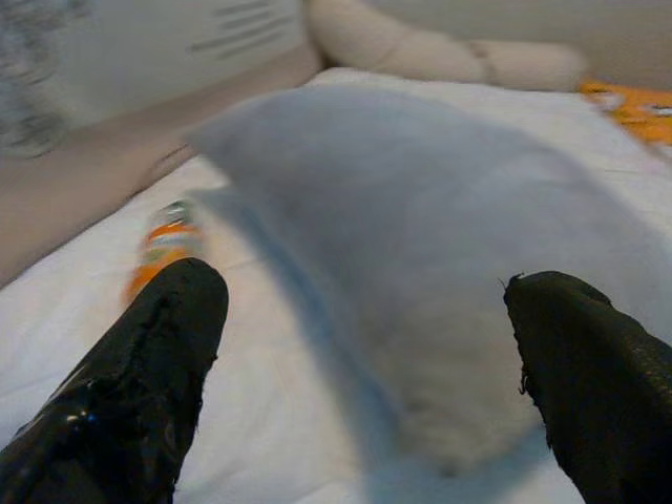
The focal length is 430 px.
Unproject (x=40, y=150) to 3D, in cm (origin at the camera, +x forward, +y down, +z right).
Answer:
(40.9, -9.4, -28.6)

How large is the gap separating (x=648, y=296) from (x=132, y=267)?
375mm

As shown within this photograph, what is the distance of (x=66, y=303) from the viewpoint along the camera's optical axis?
0.334 m

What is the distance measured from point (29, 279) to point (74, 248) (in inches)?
1.82

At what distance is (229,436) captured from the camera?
0.274m

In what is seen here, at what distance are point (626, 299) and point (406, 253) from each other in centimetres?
11.6

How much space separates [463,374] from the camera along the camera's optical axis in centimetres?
20.2

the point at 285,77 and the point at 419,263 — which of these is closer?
the point at 419,263

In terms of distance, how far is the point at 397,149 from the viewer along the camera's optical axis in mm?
300

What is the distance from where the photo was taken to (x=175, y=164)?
53.4cm

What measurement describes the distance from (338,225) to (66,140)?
0.328 metres

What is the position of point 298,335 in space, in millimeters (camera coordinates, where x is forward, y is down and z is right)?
(325, 67, -29)

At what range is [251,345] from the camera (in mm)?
317

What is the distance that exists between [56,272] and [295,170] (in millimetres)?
221

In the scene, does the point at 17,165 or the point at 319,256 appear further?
the point at 17,165

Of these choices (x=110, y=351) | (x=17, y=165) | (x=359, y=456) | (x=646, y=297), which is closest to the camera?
(x=110, y=351)

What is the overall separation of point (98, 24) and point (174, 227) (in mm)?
277

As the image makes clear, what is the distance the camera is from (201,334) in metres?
0.083

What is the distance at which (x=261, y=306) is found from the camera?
34.6cm

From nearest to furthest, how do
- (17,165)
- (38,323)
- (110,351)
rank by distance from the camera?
(110,351) < (38,323) < (17,165)

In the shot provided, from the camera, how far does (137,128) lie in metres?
0.517

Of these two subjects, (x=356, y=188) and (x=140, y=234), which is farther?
(x=140, y=234)

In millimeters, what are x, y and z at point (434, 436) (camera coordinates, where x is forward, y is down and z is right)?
(201, 89, 46)
